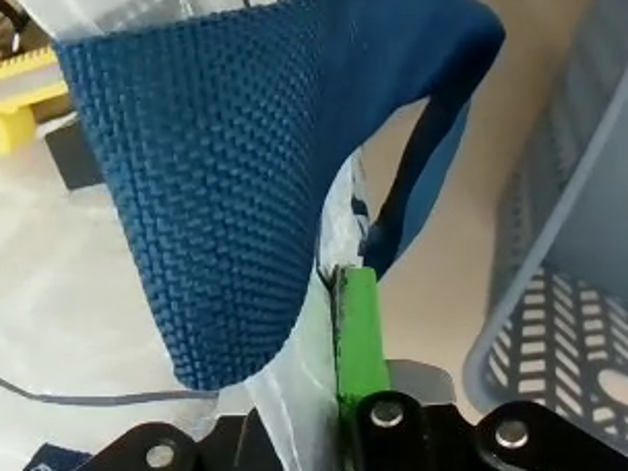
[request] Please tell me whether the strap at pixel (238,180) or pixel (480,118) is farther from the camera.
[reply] Pixel (480,118), it's more distant.
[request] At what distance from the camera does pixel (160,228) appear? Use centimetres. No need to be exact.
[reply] 9 centimetres.
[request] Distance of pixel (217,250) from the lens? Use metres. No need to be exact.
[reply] Looks like 0.09 metres.
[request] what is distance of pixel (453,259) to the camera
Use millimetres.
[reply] Its depth is about 424 millimetres.
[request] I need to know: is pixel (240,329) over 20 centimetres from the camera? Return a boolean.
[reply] false
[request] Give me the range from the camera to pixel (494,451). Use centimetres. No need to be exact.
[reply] Pixel (494,451) sits about 10 centimetres away.
